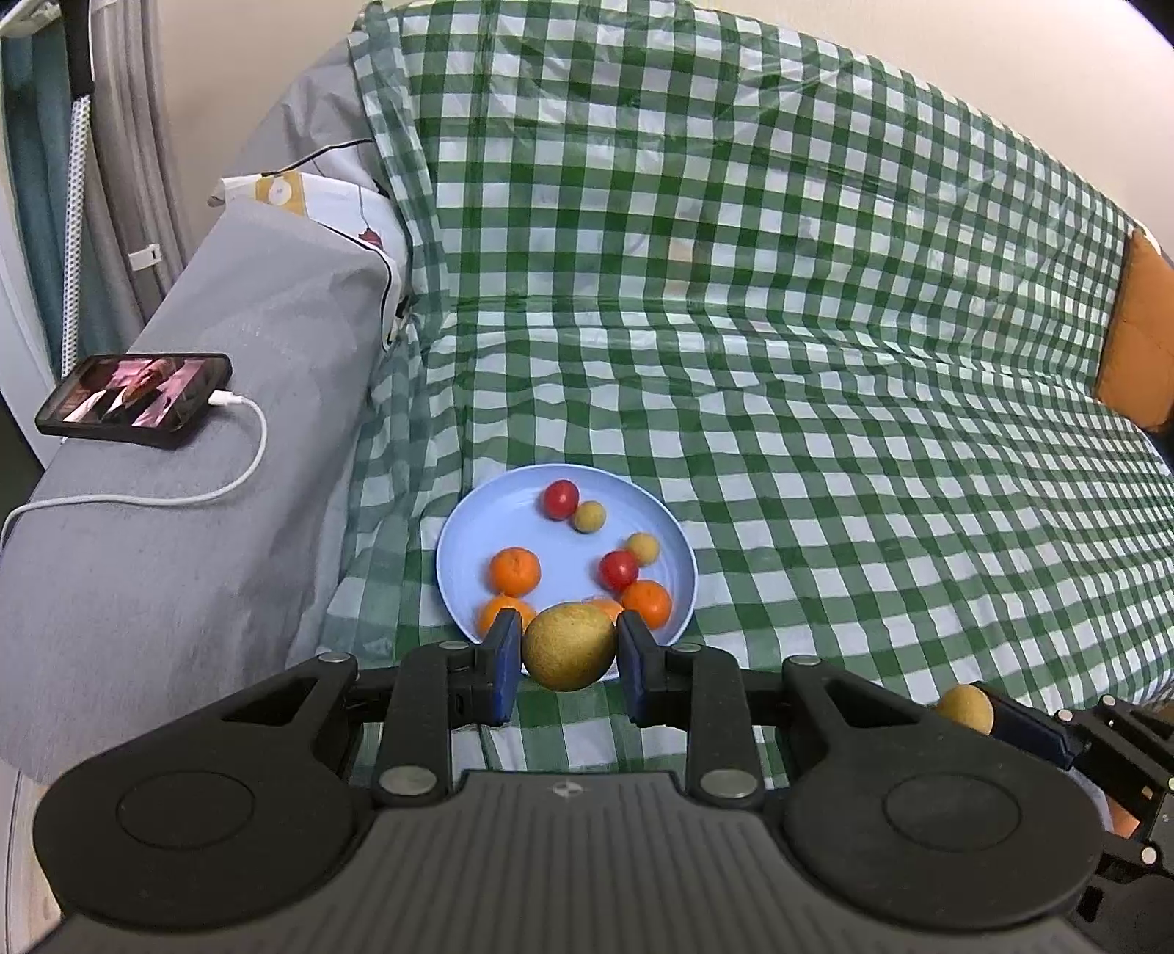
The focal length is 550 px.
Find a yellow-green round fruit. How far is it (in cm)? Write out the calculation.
Position in the image: (569, 643)
Opposite edges: (568, 602), (568, 690)
Size in pixels = 690 − 602 = 88 px
Physical size ≈ 2.3 cm
Depth = focal length × physical size / size in pixels = 550 × 2.3 / 88 = 14.4 cm
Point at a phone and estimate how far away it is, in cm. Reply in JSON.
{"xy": [132, 398], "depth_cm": 25.4}
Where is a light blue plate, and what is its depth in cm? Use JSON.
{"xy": [499, 514], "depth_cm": 43.7}
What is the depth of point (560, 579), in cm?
40.8
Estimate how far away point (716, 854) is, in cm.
4.7
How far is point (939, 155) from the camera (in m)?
0.554
